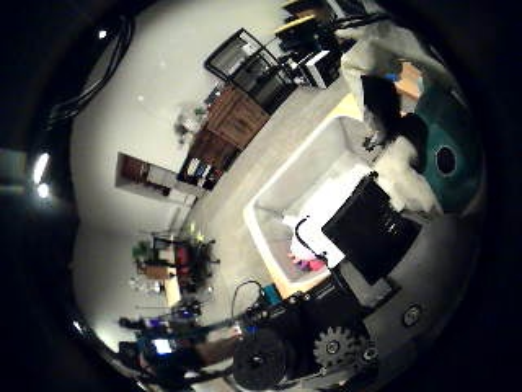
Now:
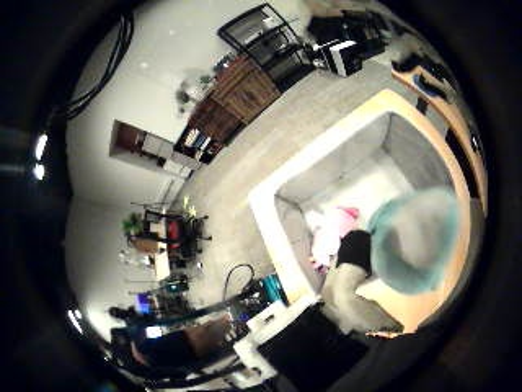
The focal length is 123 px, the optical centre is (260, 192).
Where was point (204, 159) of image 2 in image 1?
[207, 186]
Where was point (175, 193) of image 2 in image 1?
[182, 221]
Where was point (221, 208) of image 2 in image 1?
[226, 231]
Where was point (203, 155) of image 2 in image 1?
[205, 183]
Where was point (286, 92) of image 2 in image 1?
[274, 114]
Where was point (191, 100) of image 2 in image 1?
[189, 132]
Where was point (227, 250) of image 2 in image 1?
[235, 271]
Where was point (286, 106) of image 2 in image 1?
[275, 128]
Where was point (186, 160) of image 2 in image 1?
[190, 189]
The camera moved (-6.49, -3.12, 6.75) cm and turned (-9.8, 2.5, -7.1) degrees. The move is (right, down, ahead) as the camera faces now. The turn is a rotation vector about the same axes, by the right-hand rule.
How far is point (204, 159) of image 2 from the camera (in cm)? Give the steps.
Match in image 1: (207, 186)
Lens distortion: small
With the camera's turn undone = (207, 186) rotated by (9.8, -2.5, 7.1) degrees = (201, 157)
Shift in x = 201 - 204 = -3 px, too small to triangulate
Depth ≈ 241.2 cm
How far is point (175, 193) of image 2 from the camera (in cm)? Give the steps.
Match in image 1: (182, 221)
Lens distortion: too large to triangulate
Depth ≈ 323.0 cm
